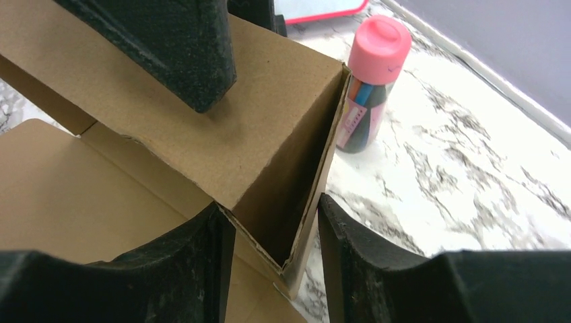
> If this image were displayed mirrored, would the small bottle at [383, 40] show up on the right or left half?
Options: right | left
left
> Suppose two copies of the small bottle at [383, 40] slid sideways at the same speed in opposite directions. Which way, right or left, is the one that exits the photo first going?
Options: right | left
right
